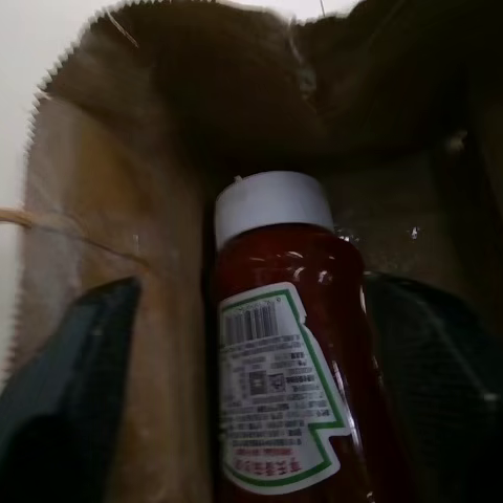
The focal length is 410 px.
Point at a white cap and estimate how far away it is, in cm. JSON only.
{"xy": [270, 198], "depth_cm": 14.1}
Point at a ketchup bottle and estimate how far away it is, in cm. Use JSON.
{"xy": [307, 432], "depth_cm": 11.0}
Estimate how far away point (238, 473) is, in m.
0.115
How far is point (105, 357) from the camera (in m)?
0.070
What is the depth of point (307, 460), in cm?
10.8
